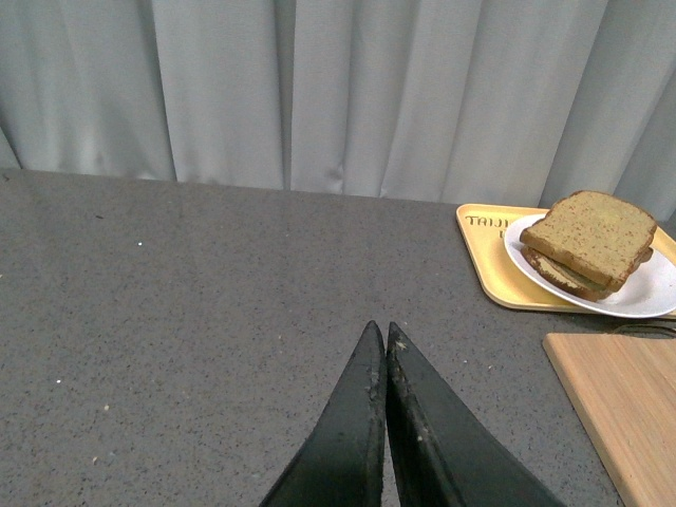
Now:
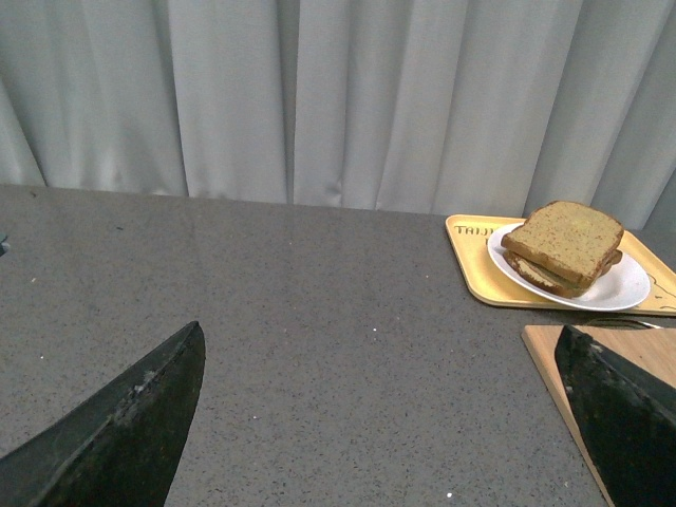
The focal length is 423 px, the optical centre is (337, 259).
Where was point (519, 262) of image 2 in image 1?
[539, 260]
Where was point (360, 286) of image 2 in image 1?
[363, 285]
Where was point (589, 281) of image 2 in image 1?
[620, 284]
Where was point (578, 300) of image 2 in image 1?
[604, 303]
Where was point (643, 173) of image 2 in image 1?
[673, 160]
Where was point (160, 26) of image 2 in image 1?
out of view
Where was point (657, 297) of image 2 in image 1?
out of view
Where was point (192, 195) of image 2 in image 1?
[180, 180]
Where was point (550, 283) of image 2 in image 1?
[574, 284]
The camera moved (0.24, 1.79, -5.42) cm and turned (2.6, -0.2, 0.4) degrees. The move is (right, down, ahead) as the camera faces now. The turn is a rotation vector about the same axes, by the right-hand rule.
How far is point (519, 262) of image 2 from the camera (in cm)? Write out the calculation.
In image 1: (539, 260)
Lens distortion: small
With the camera's turn undone = (539, 260) rotated by (-2.6, 0.2, -0.4) degrees = (541, 278)
Parallax in x = 541 − 519 = 22 px
Pixels from centre = 541 − 337 = 204 px
Depth = (focal length × move right − pixels from centre × move ahead) ÷ parallax = (423 × 0.24 − 204 × (-5.42)) ÷ 22 = (101.52 − (-1105.68)) ÷ 22 = 1207.2 ÷ 22 = 54.9 cm
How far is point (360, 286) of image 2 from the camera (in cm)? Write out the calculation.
In image 1: (363, 285)
Lens distortion: small
With the camera's turn undone = (363, 285) rotated by (-2.6, 0.2, -0.4) degrees = (365, 304)
Parallax in y = 304 − 286 = 18 px
Pixels from centre = 304 − 259 = 45 px
Depth = (focal length × move down − pixels from centre × move ahead) ÷ parallax = (423 × 1.79 − 45 × (-5.42)) ÷ 18 = (757.17 − (-243.9)) ÷ 18 = 1001.07 ÷ 18 = 55.6 cm
